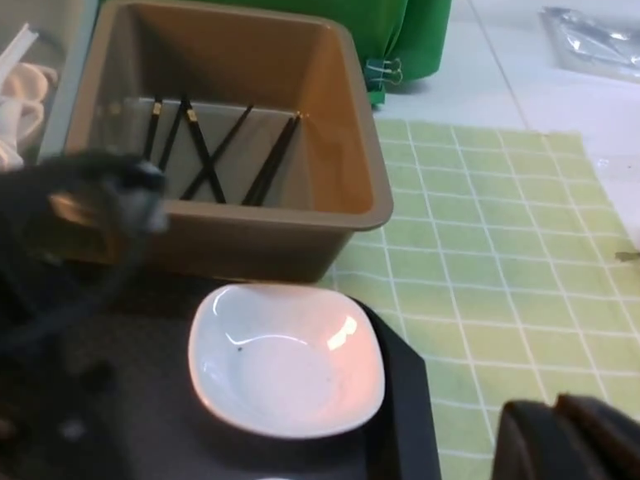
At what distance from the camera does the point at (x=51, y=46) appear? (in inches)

28 in.

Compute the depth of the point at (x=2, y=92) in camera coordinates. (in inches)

26 in.

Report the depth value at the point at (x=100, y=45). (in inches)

25 in.

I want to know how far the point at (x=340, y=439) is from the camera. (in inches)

19 in.

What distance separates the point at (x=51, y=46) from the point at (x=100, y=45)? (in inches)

4 in.

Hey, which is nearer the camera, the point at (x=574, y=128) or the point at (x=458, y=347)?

The point at (x=458, y=347).

